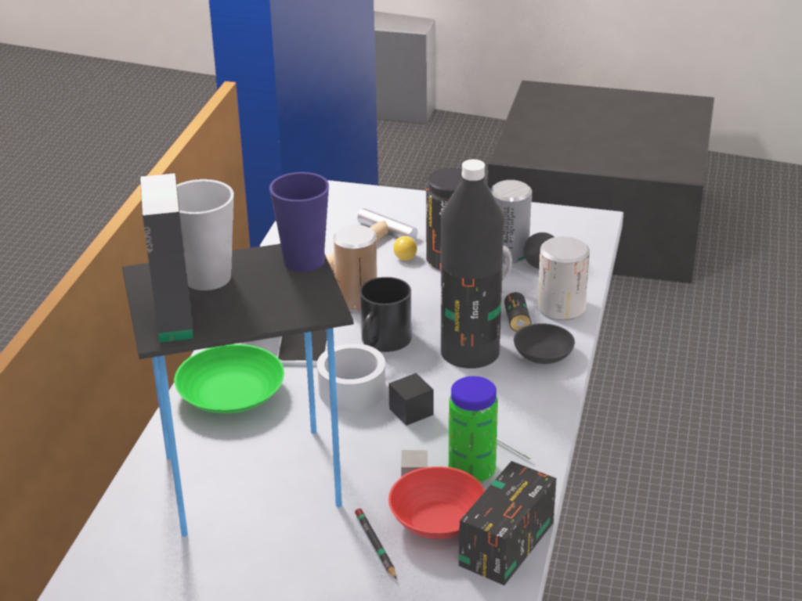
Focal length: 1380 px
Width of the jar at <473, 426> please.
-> 0.2 ft
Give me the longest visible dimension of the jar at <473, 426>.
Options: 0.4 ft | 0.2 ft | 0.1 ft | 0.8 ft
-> 0.4 ft
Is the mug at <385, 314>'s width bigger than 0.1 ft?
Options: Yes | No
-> Yes
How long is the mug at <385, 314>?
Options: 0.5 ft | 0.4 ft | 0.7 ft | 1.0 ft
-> 0.4 ft
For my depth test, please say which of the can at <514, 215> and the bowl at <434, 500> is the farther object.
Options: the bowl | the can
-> the can
